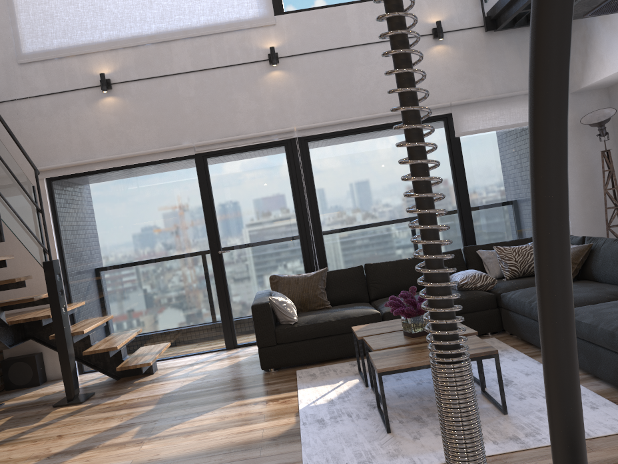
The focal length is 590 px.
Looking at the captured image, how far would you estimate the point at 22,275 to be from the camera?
19.6 ft

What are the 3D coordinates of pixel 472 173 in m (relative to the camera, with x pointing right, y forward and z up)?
(1.71, 6.21, 0.62)

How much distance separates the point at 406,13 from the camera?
0.34m

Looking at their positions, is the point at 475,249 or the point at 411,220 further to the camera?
the point at 411,220

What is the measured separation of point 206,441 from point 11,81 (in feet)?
14.4

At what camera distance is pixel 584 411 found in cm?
303

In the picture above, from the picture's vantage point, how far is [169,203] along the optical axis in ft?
19.9

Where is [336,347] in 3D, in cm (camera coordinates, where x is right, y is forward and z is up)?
(23, 487, -95)

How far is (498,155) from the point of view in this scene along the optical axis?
6220 mm

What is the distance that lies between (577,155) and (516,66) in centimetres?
111

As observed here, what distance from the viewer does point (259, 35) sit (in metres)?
6.02

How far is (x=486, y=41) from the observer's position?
20.1 ft

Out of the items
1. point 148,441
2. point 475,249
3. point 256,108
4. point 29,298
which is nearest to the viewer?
point 148,441

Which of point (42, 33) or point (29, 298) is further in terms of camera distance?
point (42, 33)

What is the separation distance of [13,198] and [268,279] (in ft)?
8.37

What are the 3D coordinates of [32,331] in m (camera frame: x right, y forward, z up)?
(-2.60, 5.53, -0.94)

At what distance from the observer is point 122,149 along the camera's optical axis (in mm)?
5987

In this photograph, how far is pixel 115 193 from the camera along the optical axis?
606cm

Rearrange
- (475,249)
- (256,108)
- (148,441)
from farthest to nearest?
(256,108) → (475,249) → (148,441)

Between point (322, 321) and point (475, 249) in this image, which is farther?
point (475, 249)

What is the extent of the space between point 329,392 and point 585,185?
3802mm

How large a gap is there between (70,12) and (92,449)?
436 cm

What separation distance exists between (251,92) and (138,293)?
2.38 m
